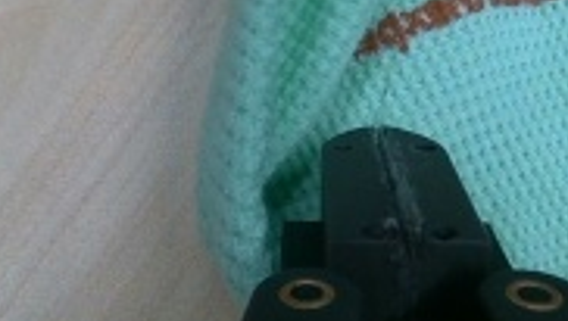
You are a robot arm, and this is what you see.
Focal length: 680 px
### Of the point at (241, 207) and the point at (129, 88), which sits deeper in the scene? Tell me briefly.
The point at (129, 88) is the farther one.

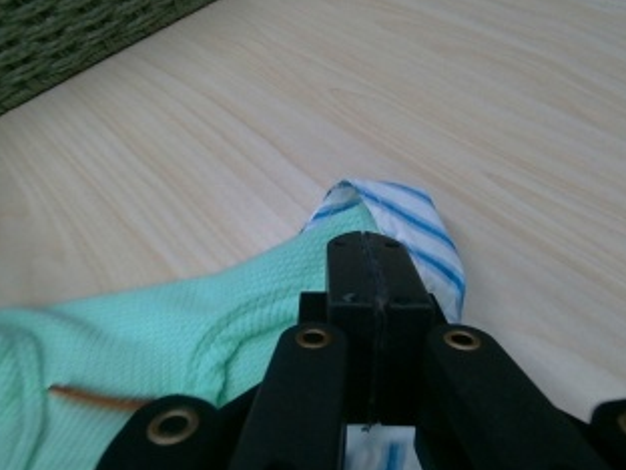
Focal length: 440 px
### Of the point at (179, 119) and the point at (330, 422), which sits deeper in the scene? Tell me briefly.
The point at (179, 119) is the farther one.

